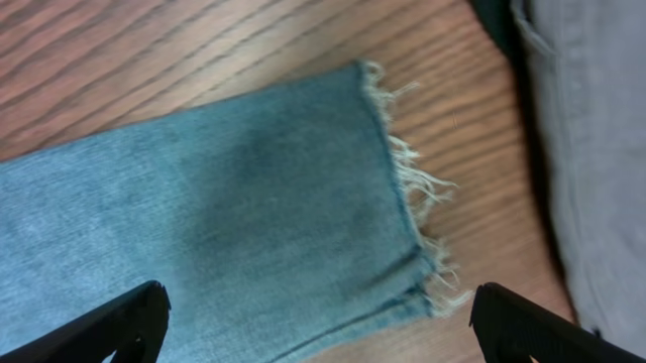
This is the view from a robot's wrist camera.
Guess how far point (589, 293) is from the lens. Give it in cm. Answer: 18.9 cm.
Depth reading at point (449, 172)? Give it in cm. Answer: 18.0 cm.
Point (64, 84) or point (349, 329), which one's closer? Answer: Point (64, 84).
